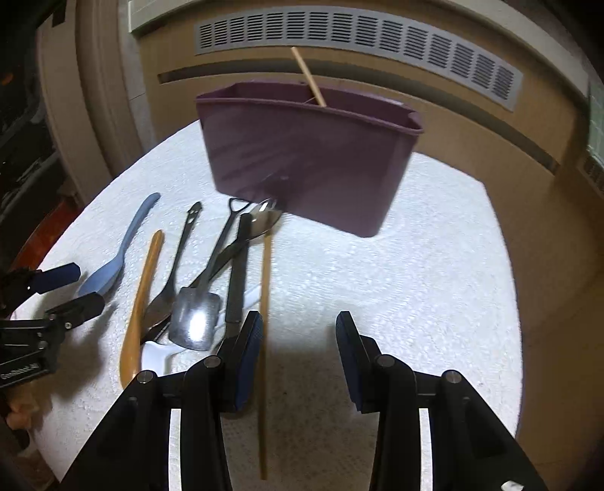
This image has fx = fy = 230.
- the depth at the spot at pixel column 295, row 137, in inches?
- It's about 6.0 inches away.
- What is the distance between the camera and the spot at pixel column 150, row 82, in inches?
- 14.7 inches or so.
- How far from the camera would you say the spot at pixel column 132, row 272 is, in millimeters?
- About 168 millimeters from the camera.
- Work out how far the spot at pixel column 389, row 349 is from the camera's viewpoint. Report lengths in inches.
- The camera is 5.5 inches from the spot at pixel column 389, row 349.
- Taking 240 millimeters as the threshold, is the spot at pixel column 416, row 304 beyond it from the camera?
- no
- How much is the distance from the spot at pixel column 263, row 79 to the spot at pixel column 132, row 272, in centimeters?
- Roughly 38.4 centimeters.
